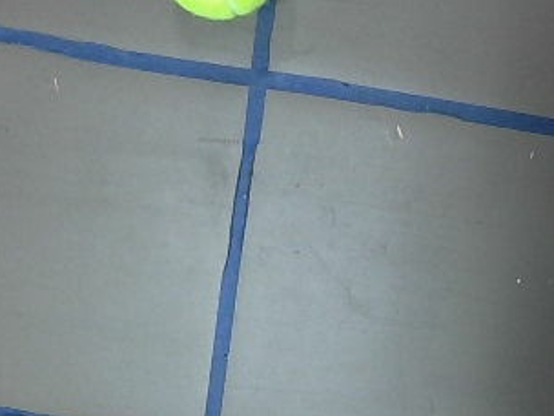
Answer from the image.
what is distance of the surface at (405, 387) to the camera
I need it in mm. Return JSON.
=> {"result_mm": 512}
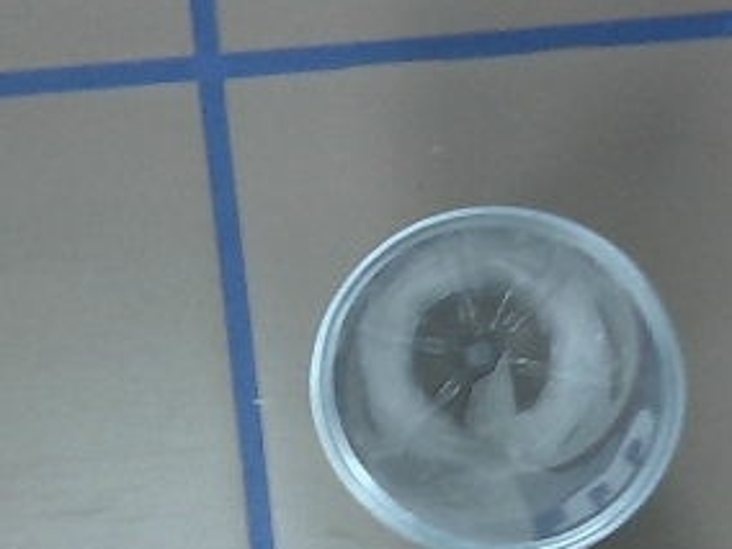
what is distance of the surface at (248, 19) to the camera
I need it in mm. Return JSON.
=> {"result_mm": 462}
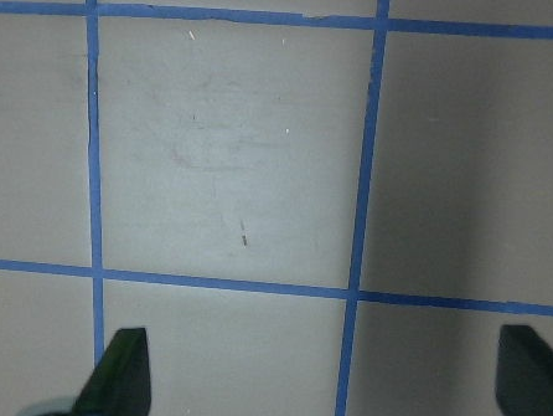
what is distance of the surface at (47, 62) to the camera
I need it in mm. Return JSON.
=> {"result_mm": 492}
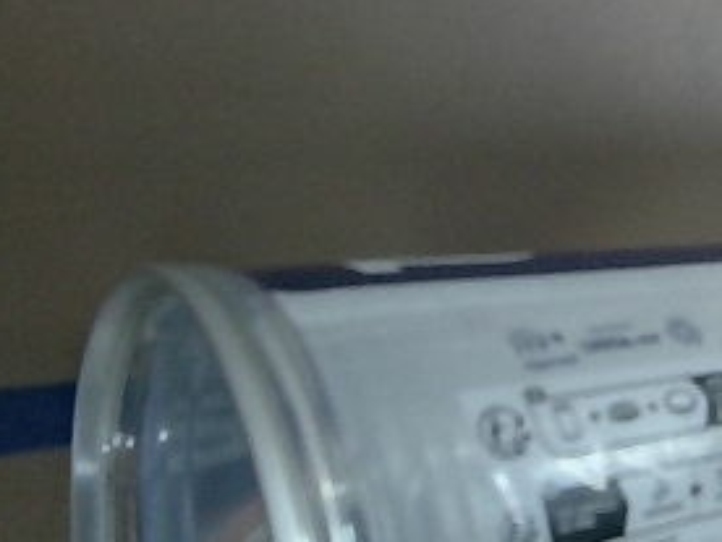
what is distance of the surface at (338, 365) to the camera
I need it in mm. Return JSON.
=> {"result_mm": 119}
